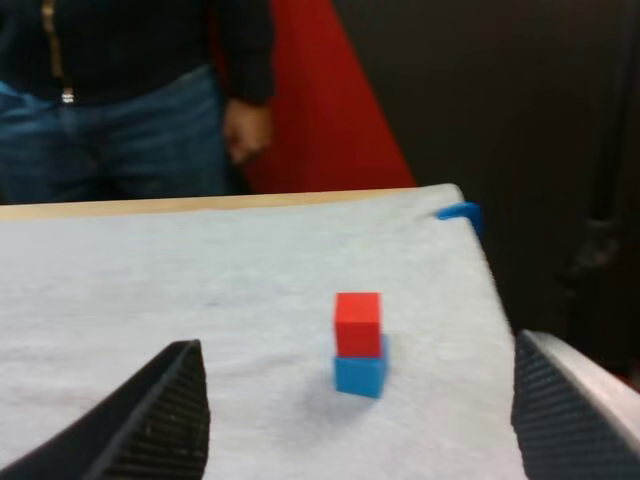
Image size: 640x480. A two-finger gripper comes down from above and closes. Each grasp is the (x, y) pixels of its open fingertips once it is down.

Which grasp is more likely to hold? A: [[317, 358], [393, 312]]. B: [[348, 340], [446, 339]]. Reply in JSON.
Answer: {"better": "A", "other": "finger_hits_object"}

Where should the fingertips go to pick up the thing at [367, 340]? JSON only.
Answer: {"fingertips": [[322, 336], [392, 339]]}

